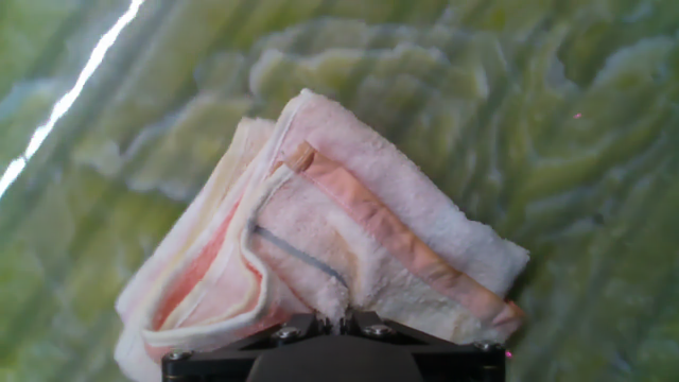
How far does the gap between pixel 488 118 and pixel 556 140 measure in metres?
0.04

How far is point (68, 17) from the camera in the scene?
0.29 m

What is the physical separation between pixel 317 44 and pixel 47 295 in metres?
0.22

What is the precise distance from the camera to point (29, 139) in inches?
11.22

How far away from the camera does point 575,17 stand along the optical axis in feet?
1.00

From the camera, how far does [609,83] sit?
0.999 ft

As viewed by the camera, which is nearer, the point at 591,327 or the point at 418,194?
the point at 418,194

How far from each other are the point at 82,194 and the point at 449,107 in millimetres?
228

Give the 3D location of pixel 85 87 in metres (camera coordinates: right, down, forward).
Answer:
(-0.153, -0.059, 0.287)

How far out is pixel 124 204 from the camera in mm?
288

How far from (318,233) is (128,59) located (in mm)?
174

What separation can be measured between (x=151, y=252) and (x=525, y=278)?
23.0cm

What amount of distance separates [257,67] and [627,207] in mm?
248

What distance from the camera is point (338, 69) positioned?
0.969ft

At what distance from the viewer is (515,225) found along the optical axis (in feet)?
0.99

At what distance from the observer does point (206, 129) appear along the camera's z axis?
291mm

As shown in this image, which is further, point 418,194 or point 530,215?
point 530,215

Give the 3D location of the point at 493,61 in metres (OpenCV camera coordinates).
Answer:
(0.094, -0.078, 0.301)

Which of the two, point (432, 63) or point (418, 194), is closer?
point (418, 194)

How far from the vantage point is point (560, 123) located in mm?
303

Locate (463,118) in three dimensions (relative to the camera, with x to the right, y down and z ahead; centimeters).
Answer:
(7.5, -4.3, 29.9)
